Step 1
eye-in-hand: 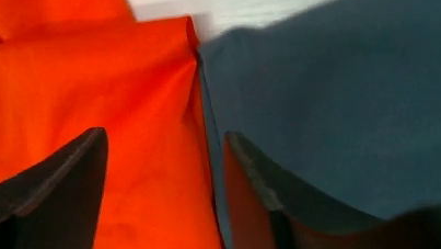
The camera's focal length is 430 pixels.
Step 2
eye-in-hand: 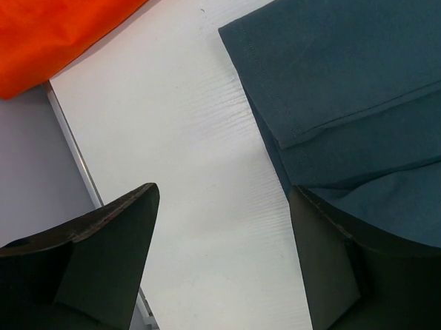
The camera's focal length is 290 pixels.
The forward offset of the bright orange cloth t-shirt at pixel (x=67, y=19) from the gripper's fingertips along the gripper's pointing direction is 7.4 in.
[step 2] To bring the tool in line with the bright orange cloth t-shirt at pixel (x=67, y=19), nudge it left.
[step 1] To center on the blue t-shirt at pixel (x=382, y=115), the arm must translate right.
